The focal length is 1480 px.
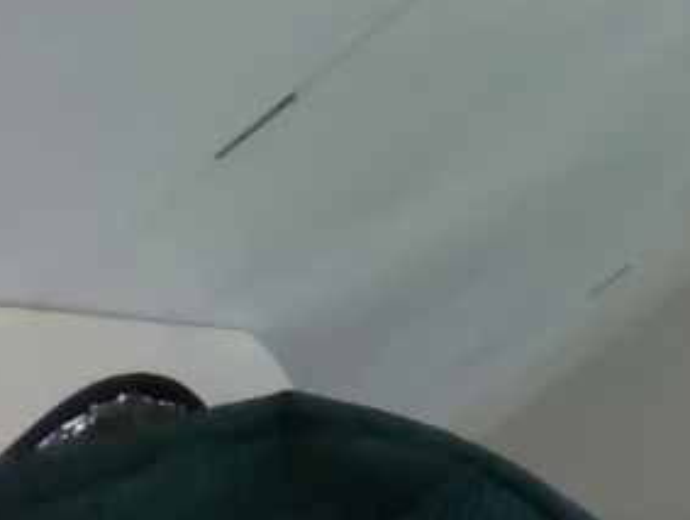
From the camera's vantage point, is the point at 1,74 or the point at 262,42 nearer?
the point at 1,74

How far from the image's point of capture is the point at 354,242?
2.614 feet

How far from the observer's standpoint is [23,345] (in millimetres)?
611

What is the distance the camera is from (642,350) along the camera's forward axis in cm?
158.9

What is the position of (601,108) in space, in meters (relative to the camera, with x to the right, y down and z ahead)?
(0.147, -0.086, 0.841)

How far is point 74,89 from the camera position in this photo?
49.2 cm

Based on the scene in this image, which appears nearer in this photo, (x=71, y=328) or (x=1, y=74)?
(x=1, y=74)

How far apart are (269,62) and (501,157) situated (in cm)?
28.7

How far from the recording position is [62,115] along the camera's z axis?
503 mm

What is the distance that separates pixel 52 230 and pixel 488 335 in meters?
0.677

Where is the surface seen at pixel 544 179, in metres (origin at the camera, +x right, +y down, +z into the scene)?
(0.122, -0.049, 0.901)

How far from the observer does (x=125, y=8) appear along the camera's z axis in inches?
18.28

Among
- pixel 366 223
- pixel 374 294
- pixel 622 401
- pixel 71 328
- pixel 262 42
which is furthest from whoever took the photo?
pixel 622 401

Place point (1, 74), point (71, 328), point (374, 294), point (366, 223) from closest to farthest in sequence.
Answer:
point (1, 74) < point (71, 328) < point (366, 223) < point (374, 294)

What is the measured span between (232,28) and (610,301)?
0.944m

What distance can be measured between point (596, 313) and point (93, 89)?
3.200 feet

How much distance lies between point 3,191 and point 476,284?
549 mm

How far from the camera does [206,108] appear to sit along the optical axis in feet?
1.834

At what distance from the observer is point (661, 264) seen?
4.586 ft

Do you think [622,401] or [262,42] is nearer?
[262,42]

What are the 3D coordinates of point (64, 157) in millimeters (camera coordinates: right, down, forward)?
(-99, -36, 530)

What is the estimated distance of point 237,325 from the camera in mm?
813

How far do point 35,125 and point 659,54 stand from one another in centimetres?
42.4
